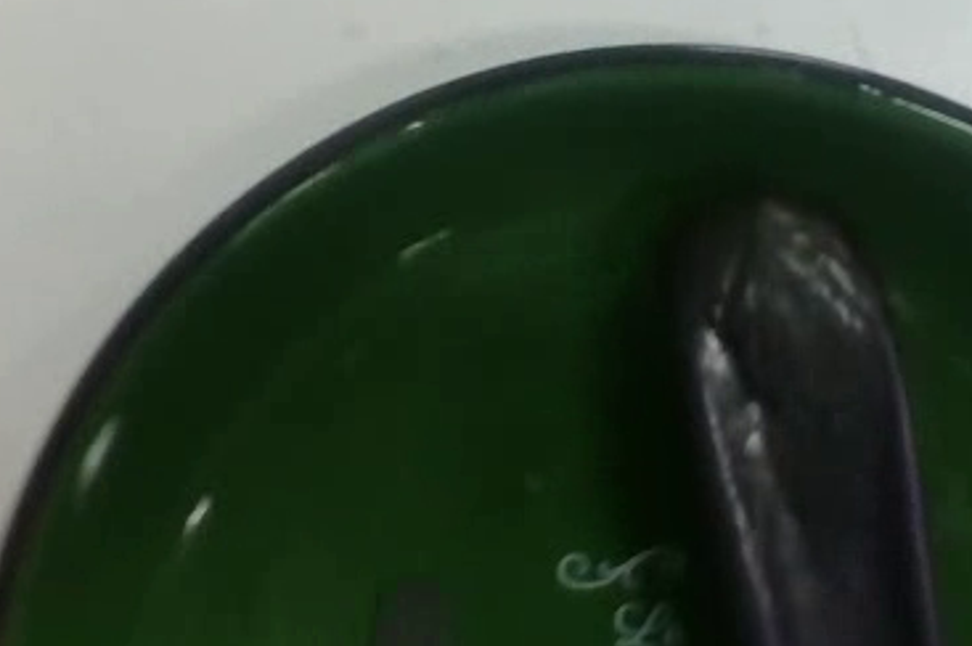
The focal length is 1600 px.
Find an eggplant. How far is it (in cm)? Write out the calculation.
Pixel: (803, 448)
Opposite edges: (711, 557), (924, 526)
Span in the image = sqrt((924 - 711)**2 + (557 - 526)**2) = 215 px
Actual span ~ 3.5 cm
Depth = focal length * actual span / span in the image = 1600 * 3.5 / 215 = 26.0 cm
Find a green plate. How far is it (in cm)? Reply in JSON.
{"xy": [342, 422], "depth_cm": 28.6}
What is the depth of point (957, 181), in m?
0.27
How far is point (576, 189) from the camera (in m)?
0.29
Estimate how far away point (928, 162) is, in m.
0.27
